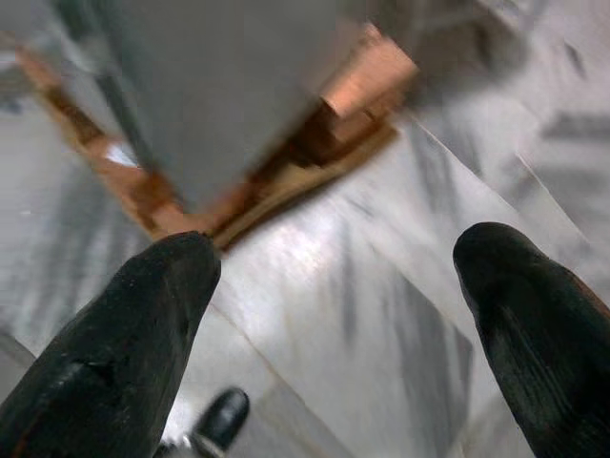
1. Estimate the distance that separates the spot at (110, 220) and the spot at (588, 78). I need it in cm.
122.7
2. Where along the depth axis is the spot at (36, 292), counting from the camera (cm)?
66.1
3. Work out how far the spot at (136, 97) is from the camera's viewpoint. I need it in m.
0.349
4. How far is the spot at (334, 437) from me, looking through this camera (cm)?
65.4
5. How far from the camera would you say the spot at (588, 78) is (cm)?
102.6
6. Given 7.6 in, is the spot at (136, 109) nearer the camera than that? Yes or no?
No.
